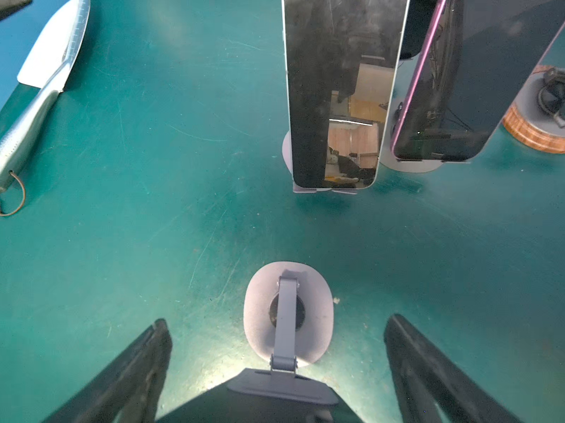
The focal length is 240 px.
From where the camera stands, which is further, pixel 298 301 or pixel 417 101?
pixel 298 301

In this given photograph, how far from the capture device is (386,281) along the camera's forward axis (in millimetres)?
227

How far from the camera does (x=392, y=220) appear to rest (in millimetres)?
238

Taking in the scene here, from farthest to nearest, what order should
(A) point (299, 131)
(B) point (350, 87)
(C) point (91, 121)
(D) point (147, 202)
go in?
(C) point (91, 121)
(D) point (147, 202)
(A) point (299, 131)
(B) point (350, 87)

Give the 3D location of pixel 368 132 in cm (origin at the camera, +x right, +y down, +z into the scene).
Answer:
(6.5, -5.7, 18.0)

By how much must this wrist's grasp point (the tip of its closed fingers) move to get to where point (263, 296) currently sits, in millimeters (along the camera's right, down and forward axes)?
(-13, 31, 135)

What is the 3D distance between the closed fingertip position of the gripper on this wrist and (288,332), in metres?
0.101

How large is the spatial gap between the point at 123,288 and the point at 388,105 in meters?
0.290

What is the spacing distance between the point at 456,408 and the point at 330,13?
0.171m

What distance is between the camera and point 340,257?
0.235 meters

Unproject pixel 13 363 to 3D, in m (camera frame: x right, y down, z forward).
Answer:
(-0.270, 0.143, 0.238)

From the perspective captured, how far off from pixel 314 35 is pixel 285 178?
0.134m

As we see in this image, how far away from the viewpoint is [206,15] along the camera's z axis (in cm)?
31.6

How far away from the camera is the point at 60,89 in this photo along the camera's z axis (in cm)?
29.5

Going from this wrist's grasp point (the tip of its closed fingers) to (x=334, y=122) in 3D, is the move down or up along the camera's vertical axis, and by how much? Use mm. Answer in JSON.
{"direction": "up", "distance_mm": 107}

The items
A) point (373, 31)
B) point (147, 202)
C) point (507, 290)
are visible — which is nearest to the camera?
point (373, 31)

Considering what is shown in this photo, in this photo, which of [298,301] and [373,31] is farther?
[298,301]

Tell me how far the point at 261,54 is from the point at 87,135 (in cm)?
24.4

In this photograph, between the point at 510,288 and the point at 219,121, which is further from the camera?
the point at 219,121

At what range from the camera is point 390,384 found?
209 millimetres

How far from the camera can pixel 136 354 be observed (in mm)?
75

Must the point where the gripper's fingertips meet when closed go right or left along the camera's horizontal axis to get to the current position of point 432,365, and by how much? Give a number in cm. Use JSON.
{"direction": "right", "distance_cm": 4.8}

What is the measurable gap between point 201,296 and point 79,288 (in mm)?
135

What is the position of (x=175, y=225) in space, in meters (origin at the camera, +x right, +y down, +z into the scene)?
(-0.117, 0.013, 0.255)

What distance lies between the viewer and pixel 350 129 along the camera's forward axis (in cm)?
18.0

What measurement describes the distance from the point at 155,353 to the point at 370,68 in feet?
0.595

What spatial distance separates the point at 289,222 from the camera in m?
0.246
